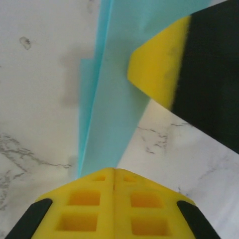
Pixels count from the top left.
How big a vertical shift, in the gripper's own frame, aims the gripper at the teal paper at pixel (113, 99)? Answer: I'd say 3.0 centimetres up.
how far away is the teal paper at pixel (113, 99) from the camera in this shot Answer: Somewhere near 10.5 centimetres.
How far is the teal paper at pixel (113, 99) displaced sideways from the gripper fingers? Answer: Best guess: 0.1 centimetres left.
